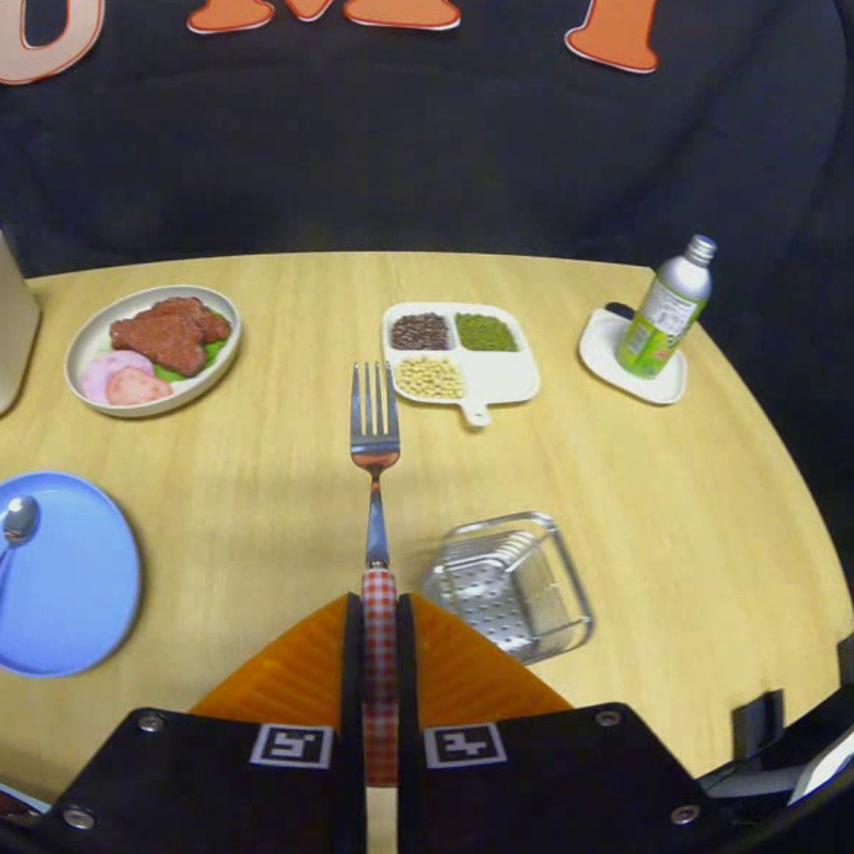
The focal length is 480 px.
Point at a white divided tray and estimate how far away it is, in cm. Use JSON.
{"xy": [507, 376], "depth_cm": 44.6}
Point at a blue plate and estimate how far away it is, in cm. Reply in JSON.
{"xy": [76, 589], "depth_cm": 27.9}
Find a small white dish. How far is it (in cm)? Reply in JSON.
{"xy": [608, 352], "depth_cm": 48.8}
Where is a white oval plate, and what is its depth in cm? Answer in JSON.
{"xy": [92, 352], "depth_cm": 45.2}
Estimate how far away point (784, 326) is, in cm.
67.4
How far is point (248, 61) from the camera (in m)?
0.442
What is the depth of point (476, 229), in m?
0.679
